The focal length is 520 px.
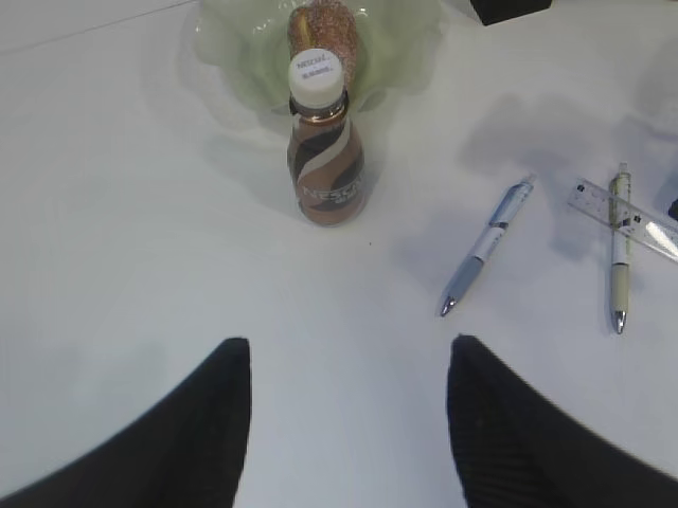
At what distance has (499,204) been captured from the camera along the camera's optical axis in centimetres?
43.8

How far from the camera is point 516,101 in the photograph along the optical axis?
0.479 metres

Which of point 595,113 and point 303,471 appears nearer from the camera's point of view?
point 303,471

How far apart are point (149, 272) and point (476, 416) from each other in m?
0.375

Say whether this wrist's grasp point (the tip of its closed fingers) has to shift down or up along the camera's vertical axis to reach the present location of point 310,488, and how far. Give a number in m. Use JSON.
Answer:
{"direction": "down", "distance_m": 0.141}

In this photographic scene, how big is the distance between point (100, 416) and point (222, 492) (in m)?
0.337

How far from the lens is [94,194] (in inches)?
18.05

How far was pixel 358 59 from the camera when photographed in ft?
1.617

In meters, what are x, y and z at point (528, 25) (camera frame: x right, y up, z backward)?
(0.184, 0.207, -0.514)

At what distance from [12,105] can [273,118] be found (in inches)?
9.92

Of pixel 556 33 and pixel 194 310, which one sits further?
pixel 556 33

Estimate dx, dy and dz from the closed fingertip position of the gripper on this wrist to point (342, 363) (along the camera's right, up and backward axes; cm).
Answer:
(0.0, -6.3, -27.1)

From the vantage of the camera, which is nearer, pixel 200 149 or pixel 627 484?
pixel 627 484

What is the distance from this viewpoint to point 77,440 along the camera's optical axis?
1.243 feet

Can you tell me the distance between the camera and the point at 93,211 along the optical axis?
45.2 cm

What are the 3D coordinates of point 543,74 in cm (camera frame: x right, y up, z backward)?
(19.0, 15.2, -48.9)

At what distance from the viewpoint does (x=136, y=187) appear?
0.459 meters

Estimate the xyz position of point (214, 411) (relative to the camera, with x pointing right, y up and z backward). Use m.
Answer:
(-0.022, -0.030, -0.090)

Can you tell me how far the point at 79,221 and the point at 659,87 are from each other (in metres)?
0.528

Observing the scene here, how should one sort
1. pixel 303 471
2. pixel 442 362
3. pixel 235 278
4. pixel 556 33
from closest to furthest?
pixel 303 471 < pixel 442 362 < pixel 235 278 < pixel 556 33

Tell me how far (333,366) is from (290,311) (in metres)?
0.054

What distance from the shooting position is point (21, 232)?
0.447 m

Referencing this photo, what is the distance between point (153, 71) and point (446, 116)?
285mm

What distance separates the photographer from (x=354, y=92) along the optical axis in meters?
0.474

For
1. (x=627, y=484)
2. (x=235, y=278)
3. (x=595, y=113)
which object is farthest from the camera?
(x=595, y=113)

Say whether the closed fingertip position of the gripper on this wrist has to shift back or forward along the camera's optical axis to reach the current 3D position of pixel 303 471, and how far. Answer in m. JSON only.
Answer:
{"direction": "forward", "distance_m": 0.243}

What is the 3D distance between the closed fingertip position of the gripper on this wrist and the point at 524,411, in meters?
0.045
